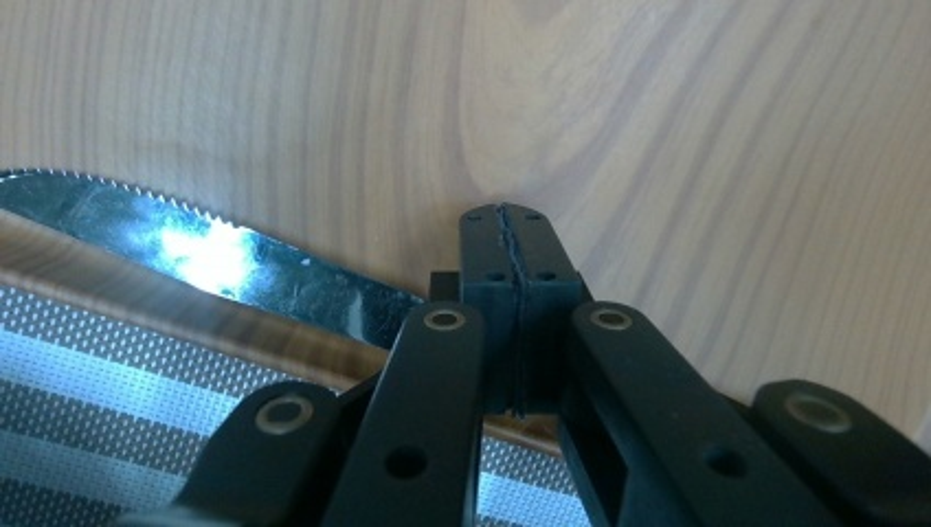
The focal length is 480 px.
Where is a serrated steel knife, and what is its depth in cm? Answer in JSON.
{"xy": [143, 225], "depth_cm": 10.0}
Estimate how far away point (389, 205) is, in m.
0.106
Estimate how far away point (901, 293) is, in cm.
12.2
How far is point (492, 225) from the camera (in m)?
0.096
